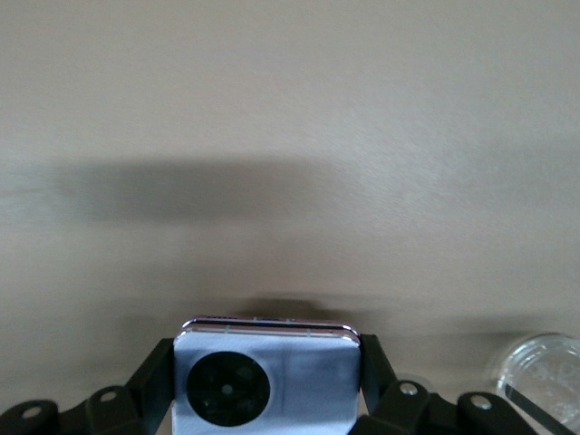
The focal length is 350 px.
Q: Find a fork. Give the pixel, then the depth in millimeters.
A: I don't see a fork.
Q: Where in the image do you see the phone, and how far from the camera (in millimeters)?
A: <300, 372>, 135 millimetres
